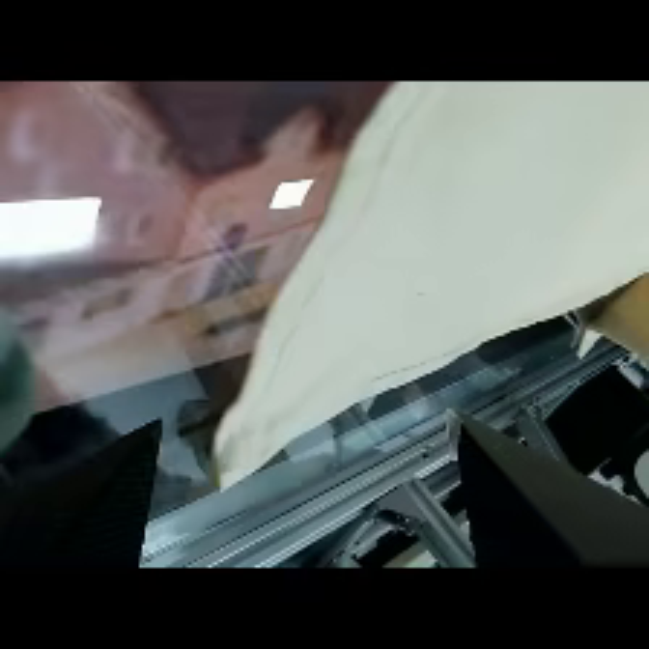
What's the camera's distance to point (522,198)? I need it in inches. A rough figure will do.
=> ~12 inches
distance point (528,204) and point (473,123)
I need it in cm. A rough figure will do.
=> ~8 centimeters
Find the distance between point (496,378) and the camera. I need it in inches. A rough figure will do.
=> ~20 inches
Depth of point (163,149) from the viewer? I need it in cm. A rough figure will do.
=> ~18 centimeters
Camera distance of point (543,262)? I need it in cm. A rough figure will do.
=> ~36 centimeters
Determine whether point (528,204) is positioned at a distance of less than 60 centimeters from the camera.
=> yes
